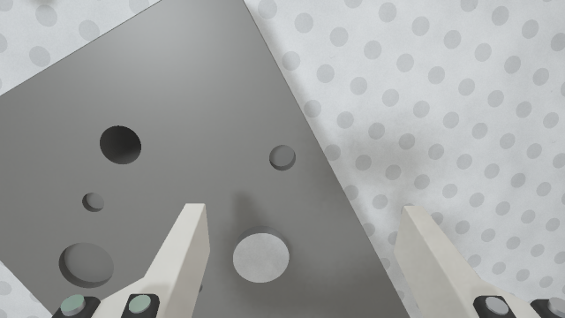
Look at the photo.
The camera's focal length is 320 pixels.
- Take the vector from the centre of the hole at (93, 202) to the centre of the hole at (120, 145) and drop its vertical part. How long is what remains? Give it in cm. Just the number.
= 3.2
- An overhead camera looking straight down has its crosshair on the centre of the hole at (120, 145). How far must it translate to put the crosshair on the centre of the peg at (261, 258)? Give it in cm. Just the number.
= 8.6
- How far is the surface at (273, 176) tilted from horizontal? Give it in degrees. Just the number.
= 0
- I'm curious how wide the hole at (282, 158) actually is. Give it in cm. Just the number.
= 1.3
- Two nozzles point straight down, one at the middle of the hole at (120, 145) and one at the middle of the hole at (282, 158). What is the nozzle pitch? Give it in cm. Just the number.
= 7.5
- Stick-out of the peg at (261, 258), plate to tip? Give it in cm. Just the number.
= 0.8
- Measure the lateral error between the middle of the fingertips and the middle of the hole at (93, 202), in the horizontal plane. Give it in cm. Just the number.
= 9.6
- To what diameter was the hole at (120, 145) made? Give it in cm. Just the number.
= 1.8
